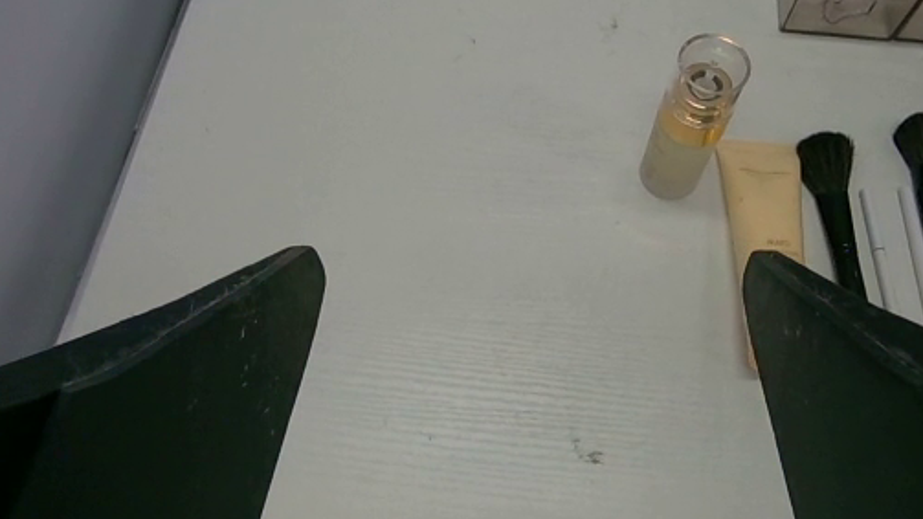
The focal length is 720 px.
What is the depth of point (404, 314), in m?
0.394
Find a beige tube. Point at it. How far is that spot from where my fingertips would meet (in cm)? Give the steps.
Where the fingertips would meet: at (532, 262), depth ≈ 14.9 cm
Beige tube: at (760, 173), depth ≈ 42.7 cm
Ahead = object depth - fingertip depth = 42.7 - 14.9 = 27.8 cm
Right of the fingertips ≈ 12.6 cm
Down from the fingertips ≈ -2.2 cm
Distance = sqrt(ahead^2 + right^2 + down^2) = sqrt(27.8^2 + 12.6^2 + (-2.2)^2) = 30.6 cm
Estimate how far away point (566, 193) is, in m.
0.430
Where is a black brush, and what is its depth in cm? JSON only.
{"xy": [826, 151], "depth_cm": 43.5}
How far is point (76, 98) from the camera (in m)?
0.423
